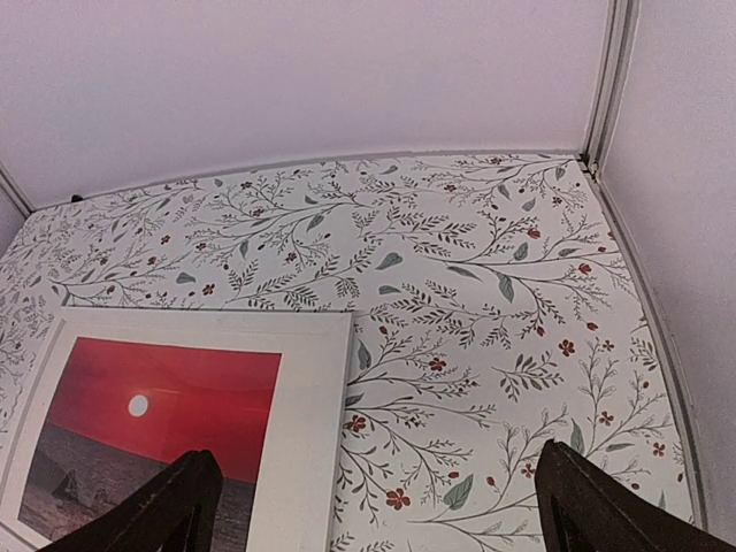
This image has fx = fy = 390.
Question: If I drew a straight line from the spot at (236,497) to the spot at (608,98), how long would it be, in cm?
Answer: 65.4 cm

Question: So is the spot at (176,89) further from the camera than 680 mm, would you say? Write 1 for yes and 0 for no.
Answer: 0

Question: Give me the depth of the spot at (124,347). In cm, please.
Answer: 40.0 cm

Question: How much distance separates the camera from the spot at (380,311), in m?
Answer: 0.394 m

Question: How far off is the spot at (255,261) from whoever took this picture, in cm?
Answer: 45.9 cm

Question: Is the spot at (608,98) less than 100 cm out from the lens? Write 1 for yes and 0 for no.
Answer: 1

